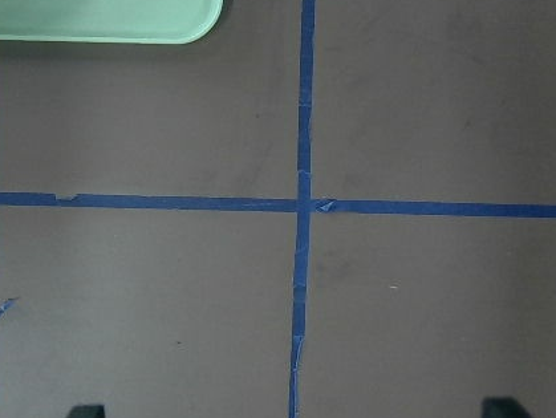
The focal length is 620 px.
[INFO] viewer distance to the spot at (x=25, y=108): 17.7in
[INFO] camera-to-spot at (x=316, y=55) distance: 18.2in
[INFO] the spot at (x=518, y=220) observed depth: 19.1in
